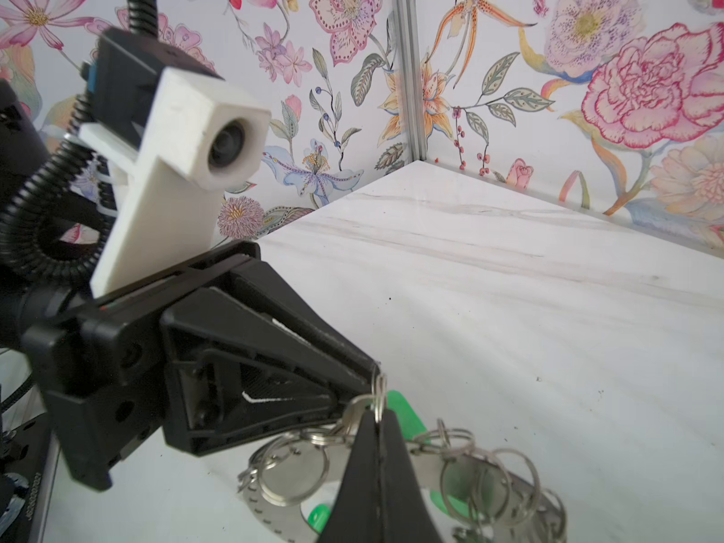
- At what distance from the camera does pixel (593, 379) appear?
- Its depth is about 27 cm.
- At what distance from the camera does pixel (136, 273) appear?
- Its depth is about 12 cm.
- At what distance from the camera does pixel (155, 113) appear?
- Its depth is about 9 cm.
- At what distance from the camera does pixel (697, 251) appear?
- Its depth is about 35 cm.
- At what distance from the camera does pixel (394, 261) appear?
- Its depth is about 46 cm.
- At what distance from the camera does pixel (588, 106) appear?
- Its depth is about 42 cm.
